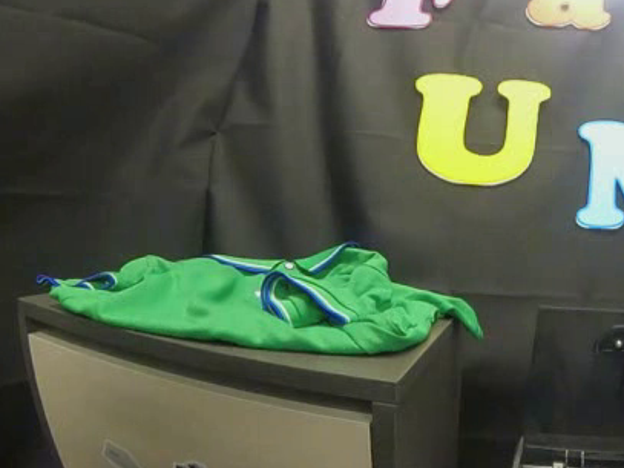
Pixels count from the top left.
Input: If I drew a straight line from the cabinet located at (x=230, y=435) to pixel (x=371, y=178), how long would it be?
Output: About 92.2 cm
Input: How far back from the lens is pixel (x=400, y=395)?
Output: About 28.4 cm
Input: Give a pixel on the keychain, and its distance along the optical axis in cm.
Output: This photo doesn't show any keychain.
Input: Checking: how far is pixel (x=520, y=88) from my camera right now?
Output: About 112.3 cm
